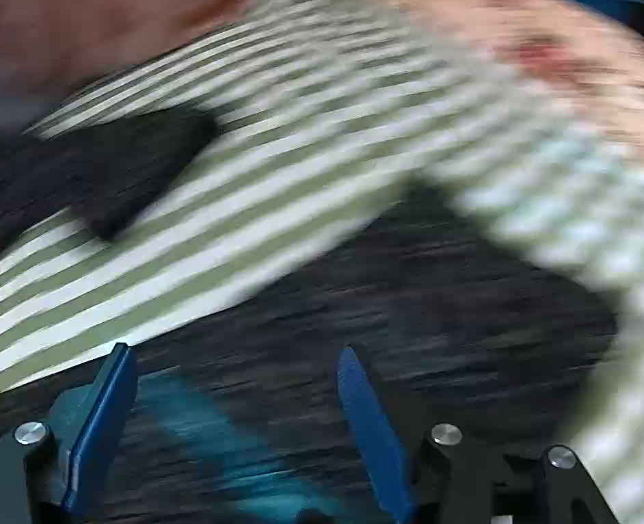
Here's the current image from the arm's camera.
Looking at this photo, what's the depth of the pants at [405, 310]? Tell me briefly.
20.1cm or so.
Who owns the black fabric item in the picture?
Can't tell from the photo.
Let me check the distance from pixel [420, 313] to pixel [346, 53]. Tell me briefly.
Close to 25.5cm.
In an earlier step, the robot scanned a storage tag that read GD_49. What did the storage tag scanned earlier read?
The storage tag read GD_49.
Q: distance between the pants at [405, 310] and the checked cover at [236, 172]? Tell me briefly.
roughly 15.1cm
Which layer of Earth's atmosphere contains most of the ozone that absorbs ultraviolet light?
Most of that ozone is in the stratosphere.
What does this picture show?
A blurry view of a gripper with blue fingers over black fabric lying on a green and white patterned cloth.
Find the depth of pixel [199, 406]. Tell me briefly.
18.0cm.
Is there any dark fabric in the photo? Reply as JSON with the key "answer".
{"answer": "yes"}
